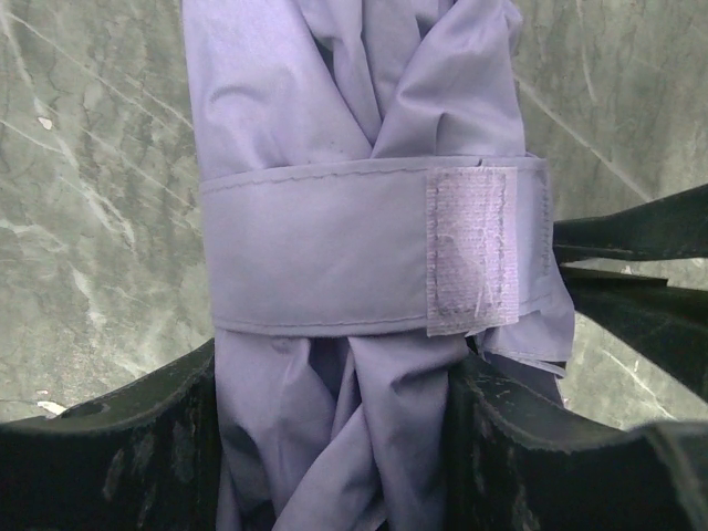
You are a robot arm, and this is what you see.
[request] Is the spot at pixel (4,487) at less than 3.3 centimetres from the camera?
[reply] No
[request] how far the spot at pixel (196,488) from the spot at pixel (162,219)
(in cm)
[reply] About 8.1 centimetres
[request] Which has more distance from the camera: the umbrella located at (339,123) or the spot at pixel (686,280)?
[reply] The spot at pixel (686,280)
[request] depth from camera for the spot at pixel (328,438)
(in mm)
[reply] About 89 millimetres
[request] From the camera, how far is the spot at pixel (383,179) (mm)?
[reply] About 81 millimetres
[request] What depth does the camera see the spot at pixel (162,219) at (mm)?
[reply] About 143 millimetres
